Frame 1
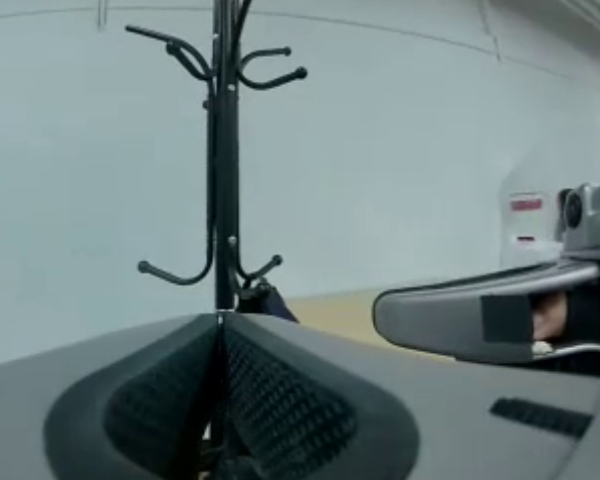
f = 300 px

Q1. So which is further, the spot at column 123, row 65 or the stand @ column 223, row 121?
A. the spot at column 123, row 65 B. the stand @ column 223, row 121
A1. A.

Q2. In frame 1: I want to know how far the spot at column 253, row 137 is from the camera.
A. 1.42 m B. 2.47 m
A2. A.

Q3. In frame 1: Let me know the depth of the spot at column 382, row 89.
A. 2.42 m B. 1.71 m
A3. B.

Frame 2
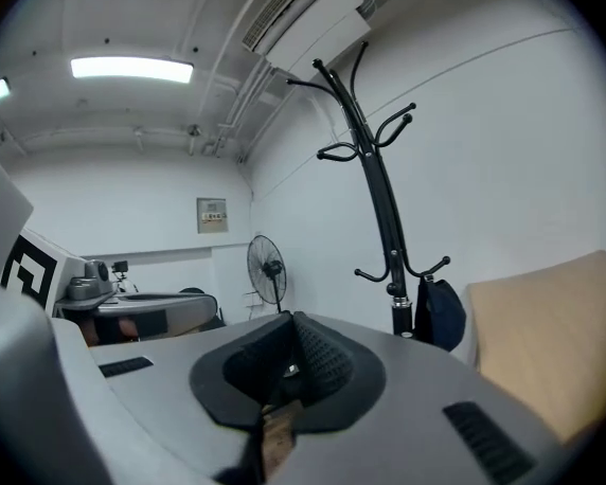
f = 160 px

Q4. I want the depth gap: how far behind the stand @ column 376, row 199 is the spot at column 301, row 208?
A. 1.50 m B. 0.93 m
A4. A.

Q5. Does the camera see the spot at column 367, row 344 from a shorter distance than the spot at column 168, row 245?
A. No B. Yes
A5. B.

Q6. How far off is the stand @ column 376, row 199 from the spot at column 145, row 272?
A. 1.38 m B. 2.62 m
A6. B.

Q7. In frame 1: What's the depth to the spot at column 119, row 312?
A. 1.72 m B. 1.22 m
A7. B.

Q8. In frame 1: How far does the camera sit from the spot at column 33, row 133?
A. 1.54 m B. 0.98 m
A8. B.

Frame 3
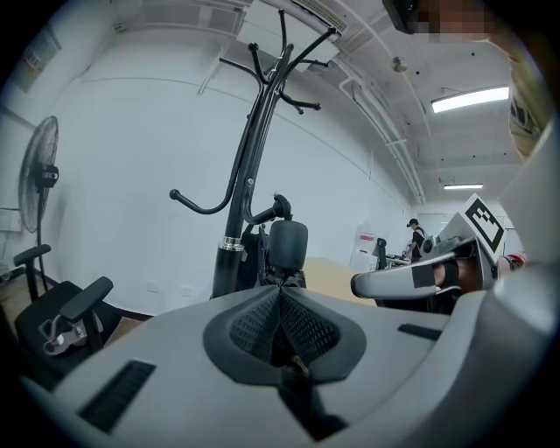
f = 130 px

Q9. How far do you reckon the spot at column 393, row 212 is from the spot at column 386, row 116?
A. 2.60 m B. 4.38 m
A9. A.

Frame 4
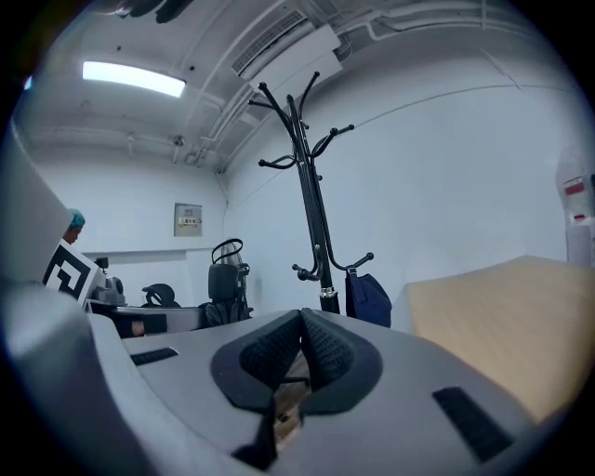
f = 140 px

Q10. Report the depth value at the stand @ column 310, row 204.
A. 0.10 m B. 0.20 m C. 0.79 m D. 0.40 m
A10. D.

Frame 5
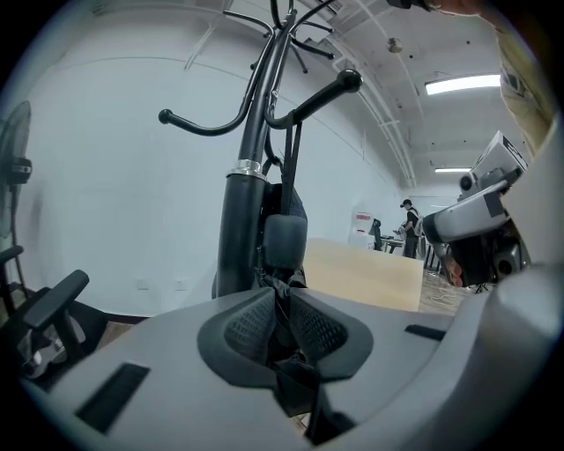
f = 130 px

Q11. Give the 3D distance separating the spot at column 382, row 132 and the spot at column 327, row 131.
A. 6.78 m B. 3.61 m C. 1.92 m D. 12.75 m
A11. C.

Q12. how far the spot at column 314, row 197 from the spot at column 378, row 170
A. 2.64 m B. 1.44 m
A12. A.

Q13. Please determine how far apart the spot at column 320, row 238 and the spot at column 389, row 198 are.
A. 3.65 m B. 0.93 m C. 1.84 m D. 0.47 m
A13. A.

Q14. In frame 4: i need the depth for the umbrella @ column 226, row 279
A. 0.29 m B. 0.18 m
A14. B.

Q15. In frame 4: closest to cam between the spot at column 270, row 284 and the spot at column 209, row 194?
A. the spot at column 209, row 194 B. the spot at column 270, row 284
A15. B.

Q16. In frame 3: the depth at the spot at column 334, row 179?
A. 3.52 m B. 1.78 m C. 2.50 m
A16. B.

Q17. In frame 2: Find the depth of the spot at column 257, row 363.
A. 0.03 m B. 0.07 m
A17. B.

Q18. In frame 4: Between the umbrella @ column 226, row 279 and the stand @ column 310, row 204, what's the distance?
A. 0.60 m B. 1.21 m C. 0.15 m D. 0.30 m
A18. D.

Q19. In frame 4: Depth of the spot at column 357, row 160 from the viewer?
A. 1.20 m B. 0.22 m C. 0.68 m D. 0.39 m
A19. A.

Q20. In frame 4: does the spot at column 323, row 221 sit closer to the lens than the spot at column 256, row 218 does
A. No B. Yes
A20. B.

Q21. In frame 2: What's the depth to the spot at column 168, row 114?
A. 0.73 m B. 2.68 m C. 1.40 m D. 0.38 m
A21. C.

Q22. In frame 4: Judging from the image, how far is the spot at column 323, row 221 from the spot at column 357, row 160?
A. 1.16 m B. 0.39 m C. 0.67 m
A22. A.

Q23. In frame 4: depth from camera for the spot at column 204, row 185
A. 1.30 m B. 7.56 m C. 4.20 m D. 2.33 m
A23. D.

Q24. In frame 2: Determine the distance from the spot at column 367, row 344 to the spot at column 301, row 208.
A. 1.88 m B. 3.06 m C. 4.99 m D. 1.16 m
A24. A.

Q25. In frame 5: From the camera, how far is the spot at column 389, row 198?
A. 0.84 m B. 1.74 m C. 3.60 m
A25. C.

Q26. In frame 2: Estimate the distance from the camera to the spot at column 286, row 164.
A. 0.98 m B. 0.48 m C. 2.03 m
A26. C.

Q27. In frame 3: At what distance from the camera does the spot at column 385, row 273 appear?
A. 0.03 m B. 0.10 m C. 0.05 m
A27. B.

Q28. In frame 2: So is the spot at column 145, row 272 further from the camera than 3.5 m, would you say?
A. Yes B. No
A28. B.

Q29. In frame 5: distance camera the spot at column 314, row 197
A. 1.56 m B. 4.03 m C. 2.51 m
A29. A.

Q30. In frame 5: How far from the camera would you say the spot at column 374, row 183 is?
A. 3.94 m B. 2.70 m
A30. B.

